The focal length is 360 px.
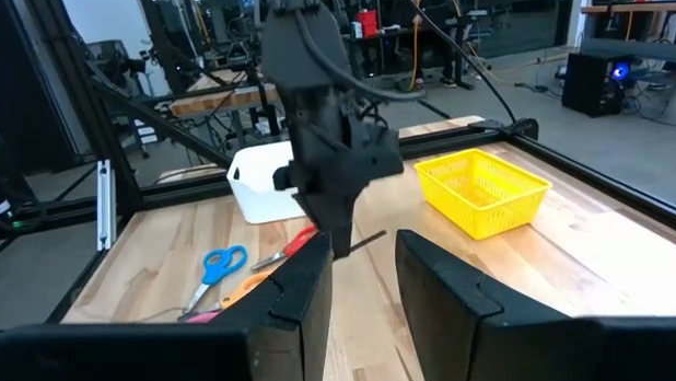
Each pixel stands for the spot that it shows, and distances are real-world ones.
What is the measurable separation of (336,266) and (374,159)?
0.642ft

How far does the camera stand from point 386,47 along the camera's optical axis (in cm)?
384.7

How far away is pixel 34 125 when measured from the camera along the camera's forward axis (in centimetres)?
331.2

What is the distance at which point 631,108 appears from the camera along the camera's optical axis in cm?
301.0

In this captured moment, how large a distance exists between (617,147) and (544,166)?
8.185 feet

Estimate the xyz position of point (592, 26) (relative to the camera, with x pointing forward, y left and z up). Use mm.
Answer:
(3215, -2316, 1488)

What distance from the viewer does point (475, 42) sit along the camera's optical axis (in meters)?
4.666

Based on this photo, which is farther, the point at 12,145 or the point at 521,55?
the point at 521,55

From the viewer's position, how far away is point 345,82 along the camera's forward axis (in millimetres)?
259

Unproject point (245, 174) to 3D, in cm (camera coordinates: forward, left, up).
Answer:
(61.4, 15.9, 2.7)

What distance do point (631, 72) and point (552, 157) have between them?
322.9cm

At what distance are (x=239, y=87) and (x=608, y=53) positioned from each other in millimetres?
3026

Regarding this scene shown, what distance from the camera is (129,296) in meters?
0.439

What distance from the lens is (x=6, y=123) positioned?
322.6 cm

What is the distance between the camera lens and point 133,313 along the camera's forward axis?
0.410m

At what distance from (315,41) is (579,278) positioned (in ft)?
1.158

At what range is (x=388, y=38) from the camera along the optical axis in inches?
145.37

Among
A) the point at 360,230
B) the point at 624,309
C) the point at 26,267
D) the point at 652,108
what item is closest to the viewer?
the point at 624,309

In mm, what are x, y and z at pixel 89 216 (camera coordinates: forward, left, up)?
(630, 445, -46)

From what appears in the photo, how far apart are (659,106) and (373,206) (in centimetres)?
355.2

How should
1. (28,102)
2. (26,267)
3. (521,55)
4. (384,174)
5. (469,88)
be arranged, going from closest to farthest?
(384,174)
(26,267)
(28,102)
(469,88)
(521,55)

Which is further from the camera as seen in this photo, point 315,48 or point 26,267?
point 26,267

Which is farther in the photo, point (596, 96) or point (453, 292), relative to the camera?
point (596, 96)
